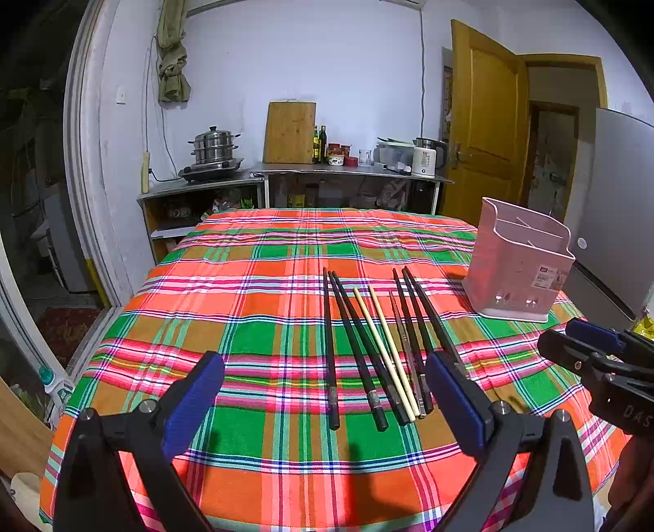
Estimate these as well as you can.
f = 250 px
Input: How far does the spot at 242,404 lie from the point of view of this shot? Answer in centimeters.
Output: About 18 cm.
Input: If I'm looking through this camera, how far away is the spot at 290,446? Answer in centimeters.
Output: About 16 cm.
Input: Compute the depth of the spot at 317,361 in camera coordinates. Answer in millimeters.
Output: About 230 mm.
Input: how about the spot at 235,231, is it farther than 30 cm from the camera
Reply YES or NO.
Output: YES.
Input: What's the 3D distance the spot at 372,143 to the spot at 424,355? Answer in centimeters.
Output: About 170 cm.
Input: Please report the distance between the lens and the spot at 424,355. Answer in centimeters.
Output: About 24 cm.
